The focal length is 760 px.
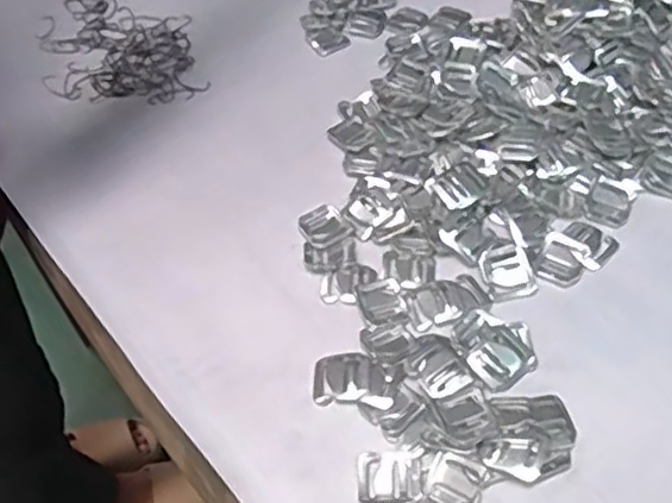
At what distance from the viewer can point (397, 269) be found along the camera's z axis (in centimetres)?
50.1

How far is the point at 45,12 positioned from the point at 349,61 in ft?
0.950

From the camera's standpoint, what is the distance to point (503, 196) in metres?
0.522

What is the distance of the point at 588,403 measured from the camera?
1.430 feet

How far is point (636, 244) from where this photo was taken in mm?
503

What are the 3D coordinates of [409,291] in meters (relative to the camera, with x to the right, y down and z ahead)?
(0.048, 0.026, 0.489)

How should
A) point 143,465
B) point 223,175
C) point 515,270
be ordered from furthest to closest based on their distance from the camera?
point 143,465
point 223,175
point 515,270

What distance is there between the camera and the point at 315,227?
1.724 ft

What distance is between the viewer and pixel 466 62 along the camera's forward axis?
603 millimetres

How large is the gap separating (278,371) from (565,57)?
33.1 cm

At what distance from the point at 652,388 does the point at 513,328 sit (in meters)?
0.086

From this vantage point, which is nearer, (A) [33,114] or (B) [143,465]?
(A) [33,114]

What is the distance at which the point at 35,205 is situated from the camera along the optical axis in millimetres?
556

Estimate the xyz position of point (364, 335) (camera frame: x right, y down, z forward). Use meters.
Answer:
(0.018, 0.052, 0.469)

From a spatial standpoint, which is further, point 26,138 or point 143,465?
point 143,465

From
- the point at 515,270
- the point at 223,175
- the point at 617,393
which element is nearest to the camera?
the point at 617,393

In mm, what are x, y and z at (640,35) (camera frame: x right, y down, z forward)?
(239, -170, 596)

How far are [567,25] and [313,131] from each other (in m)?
0.218

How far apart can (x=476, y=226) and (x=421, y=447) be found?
15.9 centimetres

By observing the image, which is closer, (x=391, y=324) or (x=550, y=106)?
(x=391, y=324)

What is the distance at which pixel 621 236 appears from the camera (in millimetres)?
507

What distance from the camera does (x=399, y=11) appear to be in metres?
0.667

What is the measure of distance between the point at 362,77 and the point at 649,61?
22.4 cm
